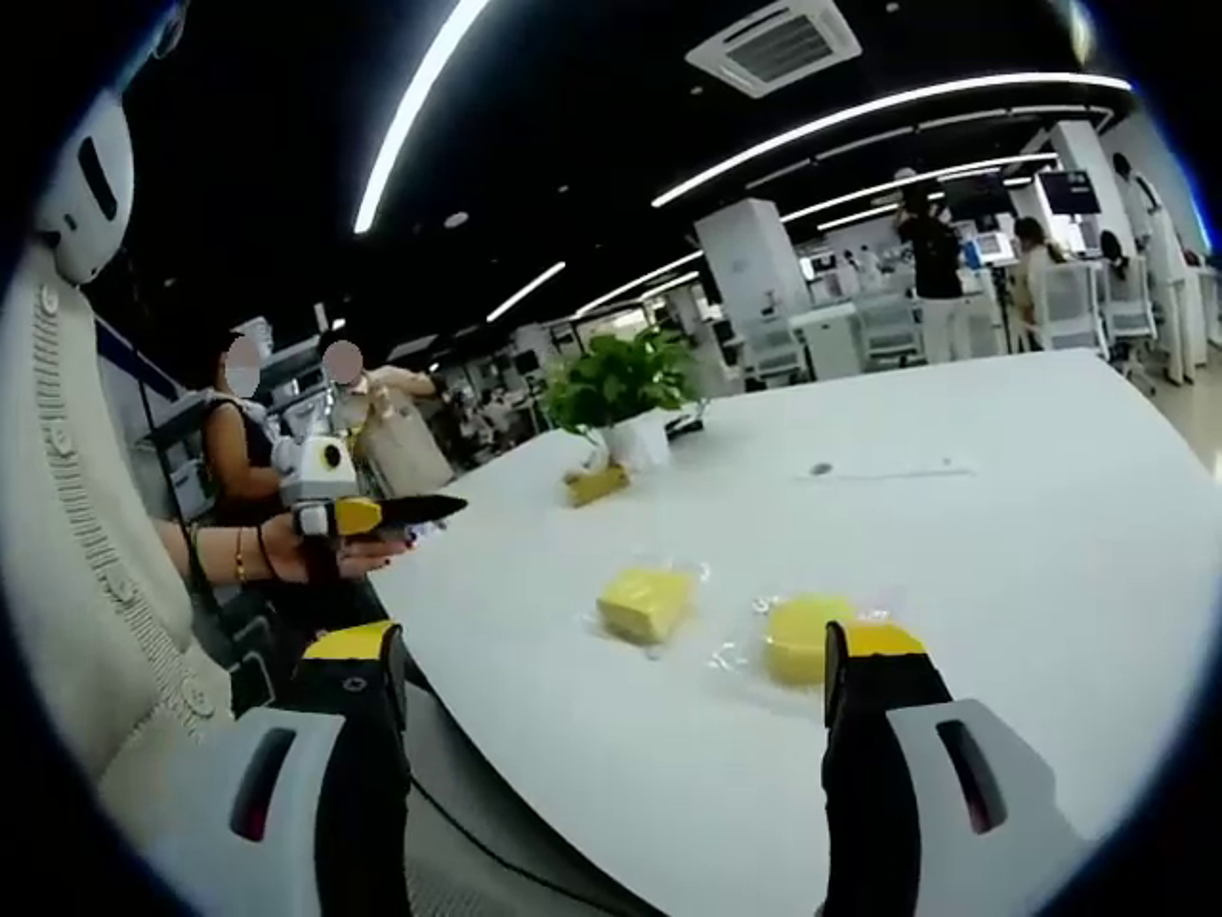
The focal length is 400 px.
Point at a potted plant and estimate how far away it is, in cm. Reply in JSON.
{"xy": [613, 390], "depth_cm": 81.0}
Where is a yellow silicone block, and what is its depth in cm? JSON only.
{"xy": [642, 606], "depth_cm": 39.2}
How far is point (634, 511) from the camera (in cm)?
74.2
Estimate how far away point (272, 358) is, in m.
1.589
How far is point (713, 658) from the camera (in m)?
0.334
